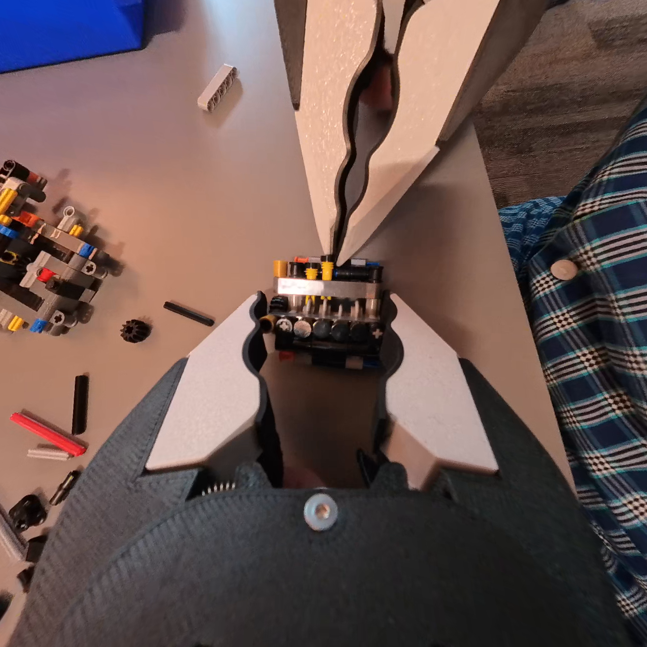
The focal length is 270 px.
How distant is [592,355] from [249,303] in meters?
0.155

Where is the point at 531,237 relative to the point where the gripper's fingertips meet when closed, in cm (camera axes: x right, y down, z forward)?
(18.7, -6.2, 9.3)

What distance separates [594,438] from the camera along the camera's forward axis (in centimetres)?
12.0

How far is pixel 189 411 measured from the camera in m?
0.072

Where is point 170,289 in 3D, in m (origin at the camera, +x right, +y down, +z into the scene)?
(-0.092, -0.021, 0.164)

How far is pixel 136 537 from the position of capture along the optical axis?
0.151ft

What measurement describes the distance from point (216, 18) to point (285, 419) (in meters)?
0.308

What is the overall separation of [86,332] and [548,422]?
0.256 m

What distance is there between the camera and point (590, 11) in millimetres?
1145

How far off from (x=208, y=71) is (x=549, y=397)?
0.308 metres

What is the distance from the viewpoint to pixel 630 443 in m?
0.113

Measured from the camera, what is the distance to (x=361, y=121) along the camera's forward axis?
0.182m

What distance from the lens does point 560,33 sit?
1.131 metres

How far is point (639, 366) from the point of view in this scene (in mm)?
98

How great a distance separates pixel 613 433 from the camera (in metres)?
0.116

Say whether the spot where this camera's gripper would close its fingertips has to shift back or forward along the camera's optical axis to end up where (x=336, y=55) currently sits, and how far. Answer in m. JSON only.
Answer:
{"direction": "back", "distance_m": 0.054}

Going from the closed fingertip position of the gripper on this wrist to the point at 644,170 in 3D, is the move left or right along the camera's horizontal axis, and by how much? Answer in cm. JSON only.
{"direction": "right", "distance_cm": 12.0}

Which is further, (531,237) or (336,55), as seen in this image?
(531,237)

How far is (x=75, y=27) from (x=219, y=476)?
1.045 ft

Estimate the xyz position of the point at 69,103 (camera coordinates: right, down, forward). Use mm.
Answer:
(-192, -166, 205)

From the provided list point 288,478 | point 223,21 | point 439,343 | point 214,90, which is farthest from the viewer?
point 223,21

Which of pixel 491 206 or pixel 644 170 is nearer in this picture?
pixel 644 170

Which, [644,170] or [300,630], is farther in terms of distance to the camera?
[644,170]

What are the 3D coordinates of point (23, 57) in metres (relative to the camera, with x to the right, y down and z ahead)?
(-0.229, -0.203, 0.207)

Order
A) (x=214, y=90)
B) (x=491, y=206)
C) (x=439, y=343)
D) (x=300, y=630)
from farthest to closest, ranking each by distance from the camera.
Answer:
(x=214, y=90)
(x=491, y=206)
(x=439, y=343)
(x=300, y=630)

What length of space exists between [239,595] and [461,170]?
210 mm

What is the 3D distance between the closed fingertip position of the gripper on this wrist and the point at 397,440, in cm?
9.7
